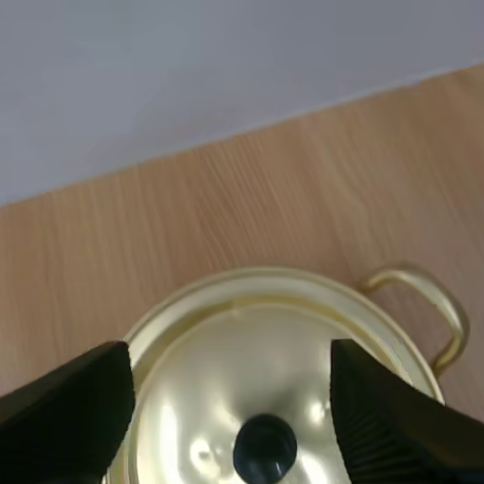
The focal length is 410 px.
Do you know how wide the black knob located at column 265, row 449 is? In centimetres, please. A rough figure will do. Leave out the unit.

3

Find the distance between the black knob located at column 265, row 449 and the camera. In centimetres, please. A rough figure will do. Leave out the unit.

16

